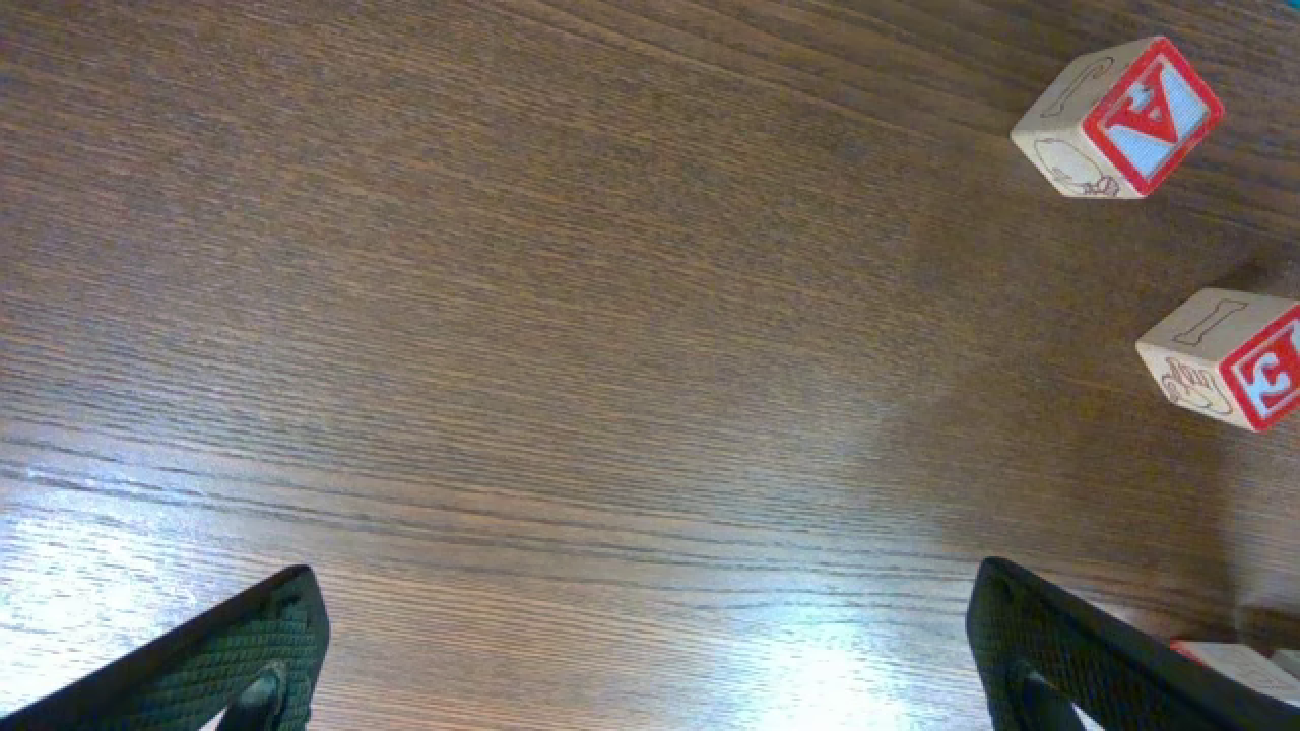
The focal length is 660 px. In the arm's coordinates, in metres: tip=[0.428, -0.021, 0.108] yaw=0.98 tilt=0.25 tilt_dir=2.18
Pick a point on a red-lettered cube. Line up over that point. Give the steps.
Red-lettered cube: pixel (1126, 112)
Going straight down, the gripper lands at: (616, 390)
Gap right in the picture ≈ 0.132 m
Gap up in the picture ≈ 0.083 m
Picture right, in the arm's axes = (cos(yaw), sin(yaw)) = (cos(0.98), sin(0.98)) = (0.557, 0.830)
Picture up, in the arm's axes = (-sin(yaw), cos(yaw)) = (-0.830, 0.557)
Move = gap right * picture right + gap up * picture up = 0.132 * (0.557, 0.830) + 0.083 * (-0.830, 0.557) = (0.005, 0.156) m
Goal = tip + move = (0.428, -0.021) + (0.005, 0.156) = (0.433, 0.135) m
Distance to move = sqrt(0.005^2 + 0.156^2) = 0.156 m
Lined up to begin with (within 0.02 m)? 0.156 >= 0.02, so no
